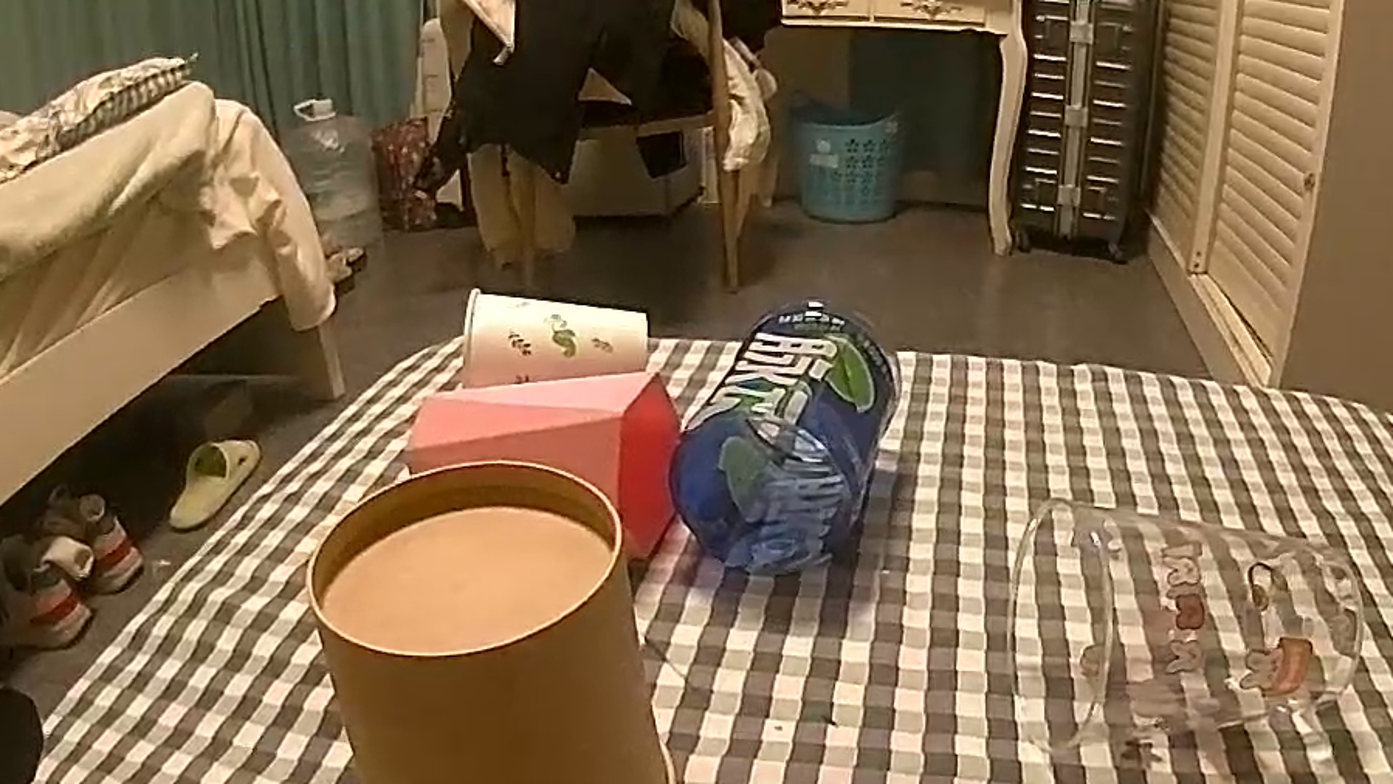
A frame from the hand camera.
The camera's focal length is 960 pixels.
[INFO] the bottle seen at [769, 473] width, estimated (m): 0.06
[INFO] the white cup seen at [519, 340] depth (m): 0.39
